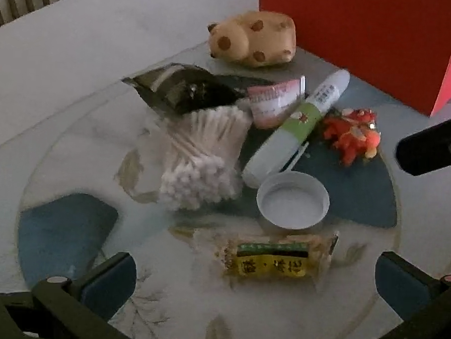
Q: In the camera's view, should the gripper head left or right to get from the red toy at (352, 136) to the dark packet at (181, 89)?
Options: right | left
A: left
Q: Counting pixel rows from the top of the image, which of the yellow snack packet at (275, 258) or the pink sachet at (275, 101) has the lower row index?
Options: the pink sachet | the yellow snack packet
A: the pink sachet
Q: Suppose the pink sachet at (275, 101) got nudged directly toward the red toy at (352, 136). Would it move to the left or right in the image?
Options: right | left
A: right
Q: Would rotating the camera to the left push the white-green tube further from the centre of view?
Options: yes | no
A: yes
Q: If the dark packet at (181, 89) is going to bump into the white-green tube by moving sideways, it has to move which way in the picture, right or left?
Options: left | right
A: right
